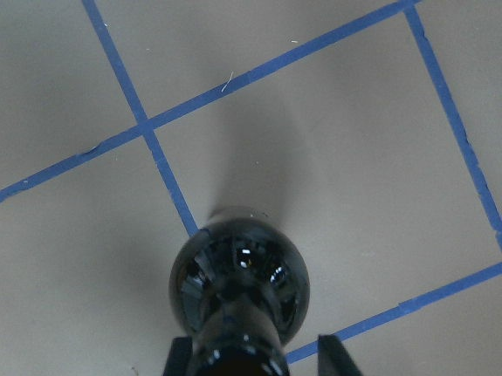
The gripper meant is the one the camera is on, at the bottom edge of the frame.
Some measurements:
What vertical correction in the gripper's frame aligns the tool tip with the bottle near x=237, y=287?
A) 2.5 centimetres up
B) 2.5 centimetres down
A
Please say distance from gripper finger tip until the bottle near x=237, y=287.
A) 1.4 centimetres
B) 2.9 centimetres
B
